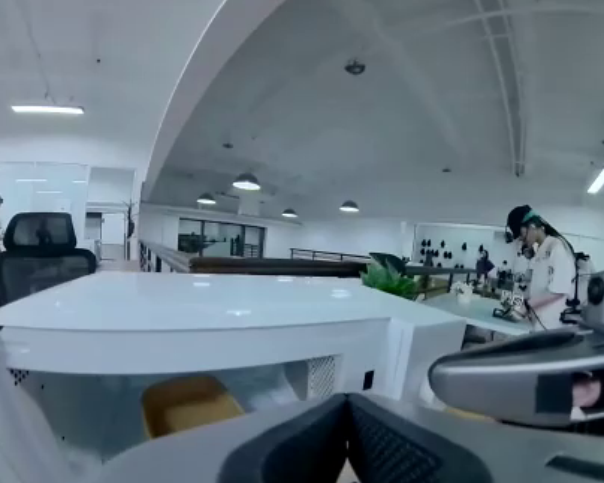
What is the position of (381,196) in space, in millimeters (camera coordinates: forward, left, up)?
(5238, -1890, 1128)

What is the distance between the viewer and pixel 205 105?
3.345m

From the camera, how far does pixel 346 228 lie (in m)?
5.884

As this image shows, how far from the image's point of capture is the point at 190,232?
550.7 centimetres

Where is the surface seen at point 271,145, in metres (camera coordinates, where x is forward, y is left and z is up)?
(4.676, 0.660, 1.985)

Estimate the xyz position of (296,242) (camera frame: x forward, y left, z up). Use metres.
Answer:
(6.132, 0.145, -0.037)

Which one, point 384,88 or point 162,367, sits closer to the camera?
point 162,367

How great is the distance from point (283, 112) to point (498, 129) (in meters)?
3.588

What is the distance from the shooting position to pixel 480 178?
13.654 feet

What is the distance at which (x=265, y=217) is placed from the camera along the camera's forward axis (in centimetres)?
593.9

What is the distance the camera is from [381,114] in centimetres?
335.8

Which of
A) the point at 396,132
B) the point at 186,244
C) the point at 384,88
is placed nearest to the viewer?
the point at 384,88

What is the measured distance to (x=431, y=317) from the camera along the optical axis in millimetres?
190

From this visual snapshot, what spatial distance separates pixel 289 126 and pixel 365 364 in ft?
14.328

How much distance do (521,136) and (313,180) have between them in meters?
4.333

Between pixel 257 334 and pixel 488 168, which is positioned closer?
pixel 257 334

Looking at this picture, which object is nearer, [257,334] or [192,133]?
[257,334]

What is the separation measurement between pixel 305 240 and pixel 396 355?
5958mm

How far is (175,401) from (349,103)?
12.791 ft

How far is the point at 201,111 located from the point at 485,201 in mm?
5793

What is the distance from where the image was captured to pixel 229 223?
5719 mm

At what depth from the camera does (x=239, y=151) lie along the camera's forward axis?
16.137 feet

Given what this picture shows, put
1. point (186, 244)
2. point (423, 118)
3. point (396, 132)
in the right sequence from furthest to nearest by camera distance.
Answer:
1. point (186, 244)
2. point (396, 132)
3. point (423, 118)
